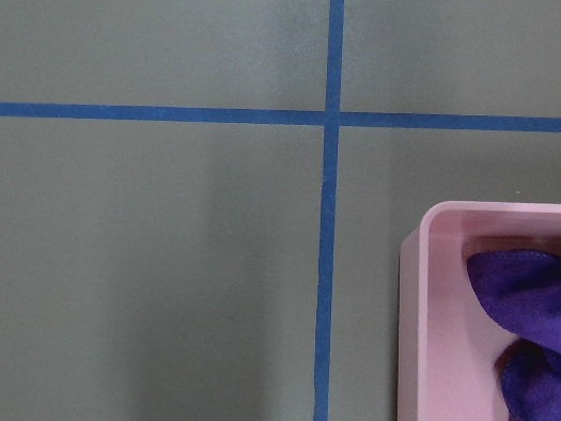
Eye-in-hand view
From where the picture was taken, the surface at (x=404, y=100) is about 0.343 meters away.
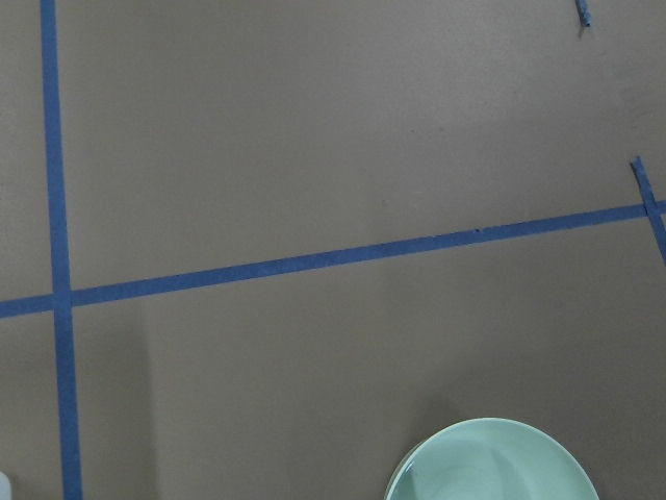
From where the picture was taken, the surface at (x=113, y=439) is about 0.271 meters away.
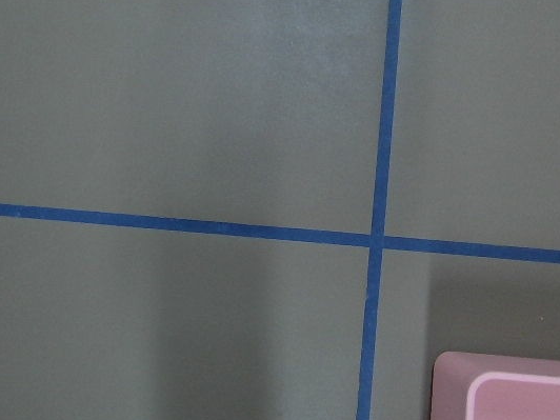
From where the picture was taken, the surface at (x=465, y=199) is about 0.381 meters away.
